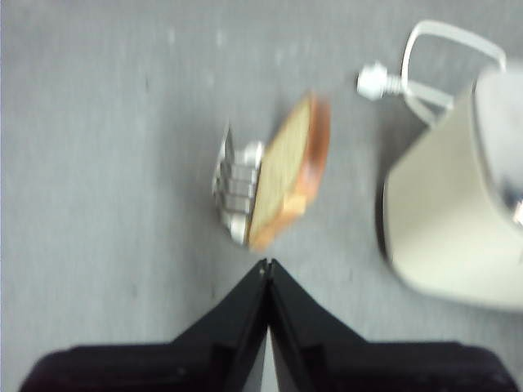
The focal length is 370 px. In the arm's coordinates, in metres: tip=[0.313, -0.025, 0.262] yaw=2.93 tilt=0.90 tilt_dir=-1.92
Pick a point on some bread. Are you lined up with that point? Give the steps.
Bread: at (295, 158)
Spot straight below the gripper: (223, 358)
Error right in the image: about 0.041 m
Error up in the image: about 0.133 m
Image right, in the arm's axes = (cos(yaw), sin(yaw)) = (cos(2.93), sin(2.93)) = (-0.978, 0.210)
Image up, in the arm's axes = (-sin(yaw), cos(yaw)) = (-0.210, -0.978)
Move = error right * image right + error up * image up = 0.041 * (-0.978, 0.210) + 0.133 * (-0.210, -0.978) = (-0.068, -0.121) m
New position = tip + move = (0.313, -0.025) + (-0.068, -0.121) = (0.245, -0.146) m
Length of the move = sqrt((-0.068)^2 + (-0.121)^2) = 0.139 m
Lined up (within 0.02 m)? 0.139 >= 0.02, so no
